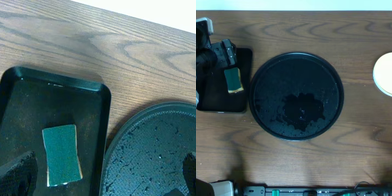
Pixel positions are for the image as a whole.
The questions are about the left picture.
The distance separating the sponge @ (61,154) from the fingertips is 21.4 cm.
